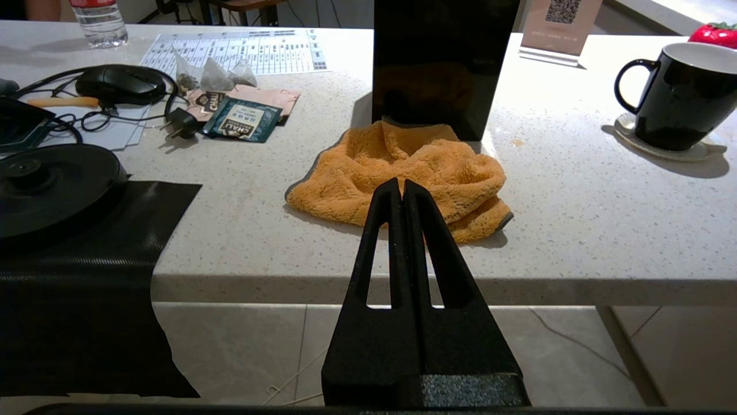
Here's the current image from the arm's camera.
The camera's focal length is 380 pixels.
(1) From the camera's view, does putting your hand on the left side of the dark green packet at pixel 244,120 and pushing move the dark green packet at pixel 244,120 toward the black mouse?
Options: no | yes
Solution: no
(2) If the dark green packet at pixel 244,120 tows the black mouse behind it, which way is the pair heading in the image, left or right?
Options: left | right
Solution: right
